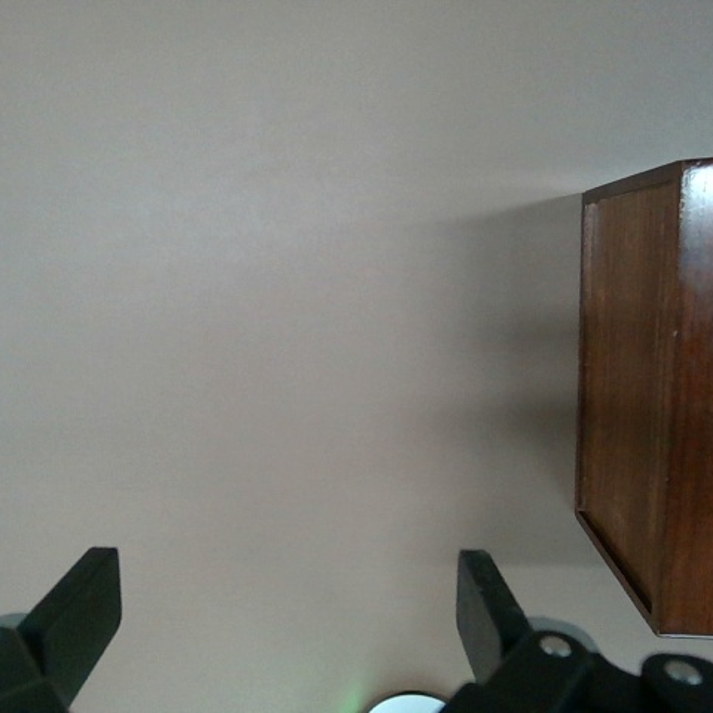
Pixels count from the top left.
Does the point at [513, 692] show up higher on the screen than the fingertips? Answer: No
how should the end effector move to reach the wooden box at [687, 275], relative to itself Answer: Right 9.9 inches, up 4.0 inches, forward 8.9 inches
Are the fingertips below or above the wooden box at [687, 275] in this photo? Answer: Below
